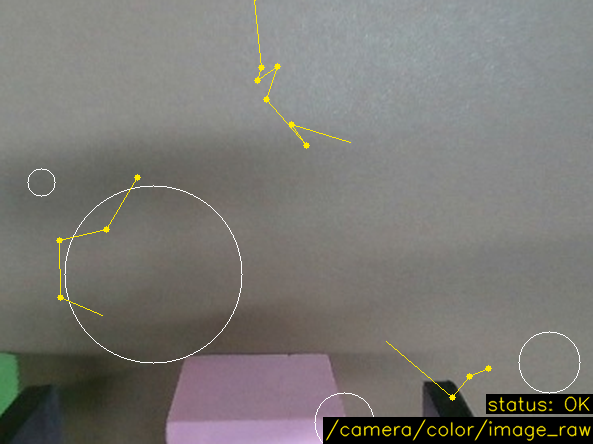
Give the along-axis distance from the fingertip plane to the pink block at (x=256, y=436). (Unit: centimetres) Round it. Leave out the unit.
4
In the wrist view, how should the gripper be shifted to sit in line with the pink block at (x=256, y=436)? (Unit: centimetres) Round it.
0 right, 4 down
